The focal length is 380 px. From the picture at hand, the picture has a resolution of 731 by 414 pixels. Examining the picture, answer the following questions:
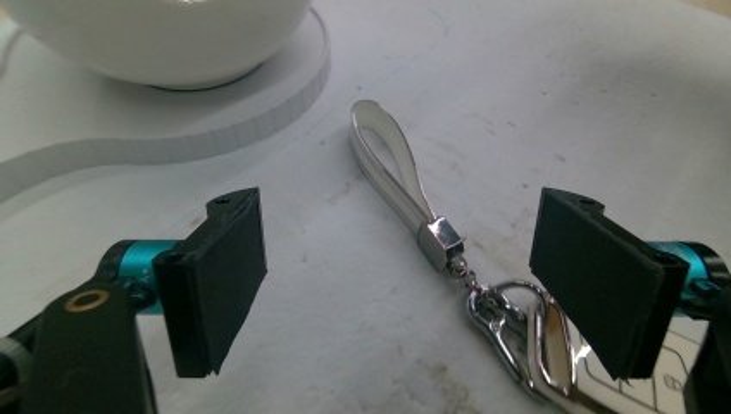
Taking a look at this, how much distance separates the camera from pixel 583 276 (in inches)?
3.28

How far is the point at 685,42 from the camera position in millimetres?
281

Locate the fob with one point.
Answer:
(664,388)

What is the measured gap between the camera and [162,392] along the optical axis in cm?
11.8

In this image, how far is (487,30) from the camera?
0.27 m

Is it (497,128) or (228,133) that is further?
(497,128)

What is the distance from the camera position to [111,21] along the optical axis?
0.418 feet

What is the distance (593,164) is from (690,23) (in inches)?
8.45

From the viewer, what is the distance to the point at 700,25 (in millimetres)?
298

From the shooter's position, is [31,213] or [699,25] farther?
[699,25]

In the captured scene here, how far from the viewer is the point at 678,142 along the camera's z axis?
0.693 ft

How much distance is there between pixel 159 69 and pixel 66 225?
0.07m

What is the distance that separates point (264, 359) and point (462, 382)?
0.07 m

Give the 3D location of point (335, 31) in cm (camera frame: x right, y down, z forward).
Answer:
(-2.0, -11.7, 25.0)

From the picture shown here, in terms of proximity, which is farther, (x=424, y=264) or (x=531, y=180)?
(x=531, y=180)

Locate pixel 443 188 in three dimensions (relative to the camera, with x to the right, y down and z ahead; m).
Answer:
(0.037, -0.009, 0.177)

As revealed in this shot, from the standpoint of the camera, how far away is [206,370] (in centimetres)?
7.1

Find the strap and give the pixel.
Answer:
(392,169)

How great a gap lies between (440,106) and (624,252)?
0.515 feet
